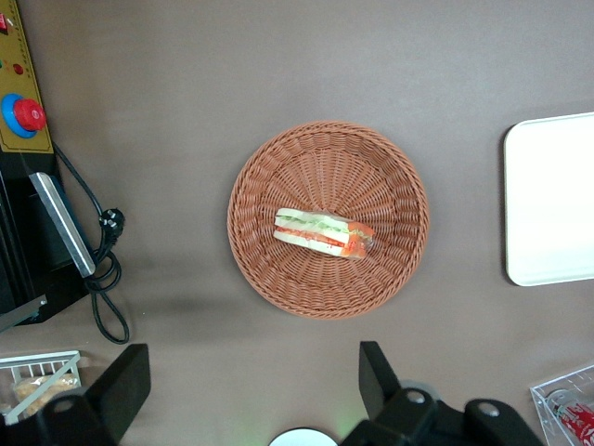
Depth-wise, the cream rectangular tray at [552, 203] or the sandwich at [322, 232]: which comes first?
The sandwich.
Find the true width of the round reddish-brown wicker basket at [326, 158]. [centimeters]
29.6 centimeters.
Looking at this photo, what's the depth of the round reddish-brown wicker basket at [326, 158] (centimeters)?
55.1 centimeters.
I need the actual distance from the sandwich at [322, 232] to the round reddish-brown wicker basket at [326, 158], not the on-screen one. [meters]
0.133 meters.
